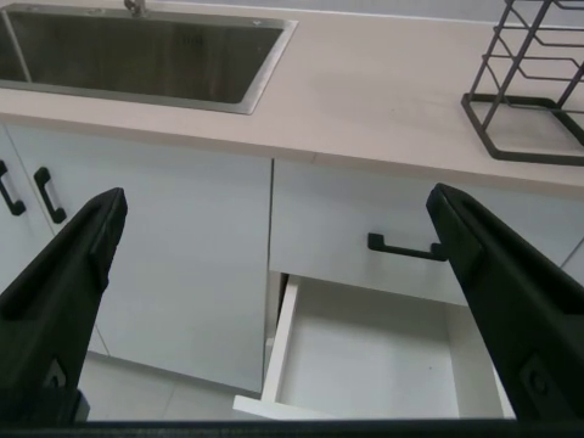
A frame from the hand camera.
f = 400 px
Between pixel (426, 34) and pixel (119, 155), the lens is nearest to pixel (119, 155).
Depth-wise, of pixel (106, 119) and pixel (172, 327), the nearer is pixel (106, 119).
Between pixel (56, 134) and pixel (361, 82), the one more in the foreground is pixel (56, 134).
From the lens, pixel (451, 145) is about 49.4 centimeters away.
